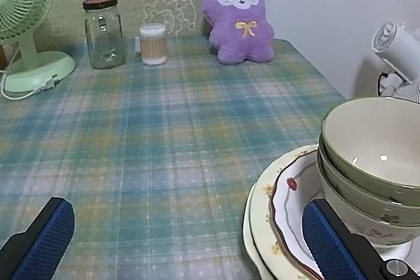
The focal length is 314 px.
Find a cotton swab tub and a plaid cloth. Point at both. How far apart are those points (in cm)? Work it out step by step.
Cotton swab tub: pixel (153, 43), depth ~ 60.8 cm
Plaid cloth: pixel (139, 149), depth ~ 40.2 cm
Difference in the image plane ~ 18.6 cm
Depth difference = 60.8 - 40.2 = 20.6 cm
Straight-line distance = sqrt(difference in the image plane**2 + depth difference**2) = sqrt(18.6**2 + 20.6**2) = 27.8 cm
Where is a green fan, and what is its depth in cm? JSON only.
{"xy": [2, 7], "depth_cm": 43.2}
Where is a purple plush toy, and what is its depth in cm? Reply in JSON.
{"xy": [240, 20], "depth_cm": 60.3}
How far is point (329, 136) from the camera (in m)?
0.21
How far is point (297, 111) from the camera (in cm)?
46.8
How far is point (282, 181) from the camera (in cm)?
27.2
